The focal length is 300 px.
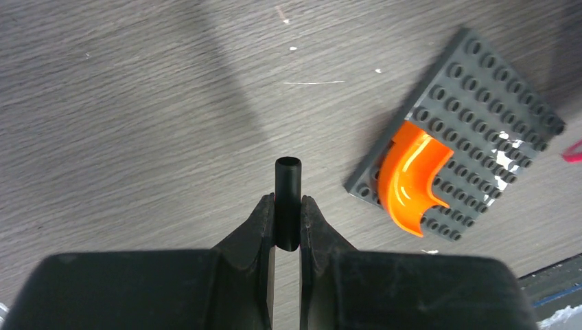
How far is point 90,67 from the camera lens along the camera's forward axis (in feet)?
0.490

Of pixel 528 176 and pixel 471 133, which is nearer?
pixel 471 133

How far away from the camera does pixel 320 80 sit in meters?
0.178

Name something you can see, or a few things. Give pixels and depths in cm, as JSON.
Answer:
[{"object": "short black tube", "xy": [288, 180], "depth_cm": 11.9}]

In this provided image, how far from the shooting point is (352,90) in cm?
18.6

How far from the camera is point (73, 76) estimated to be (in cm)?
15.0

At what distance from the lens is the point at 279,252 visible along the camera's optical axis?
0.238 metres

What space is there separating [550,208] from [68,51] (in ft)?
1.322

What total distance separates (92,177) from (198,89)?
0.084m

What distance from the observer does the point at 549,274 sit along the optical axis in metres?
0.345

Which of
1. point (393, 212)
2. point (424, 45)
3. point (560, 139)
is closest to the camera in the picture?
point (424, 45)

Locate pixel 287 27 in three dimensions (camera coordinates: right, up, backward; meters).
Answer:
(-0.002, 0.076, -0.160)

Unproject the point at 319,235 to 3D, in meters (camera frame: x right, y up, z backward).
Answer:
(0.009, -0.021, -0.092)

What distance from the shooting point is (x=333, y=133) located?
0.647 feet

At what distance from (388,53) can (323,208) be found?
11.6cm

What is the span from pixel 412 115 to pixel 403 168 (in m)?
0.035

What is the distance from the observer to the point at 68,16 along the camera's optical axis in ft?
0.452

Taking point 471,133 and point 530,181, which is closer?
point 471,133
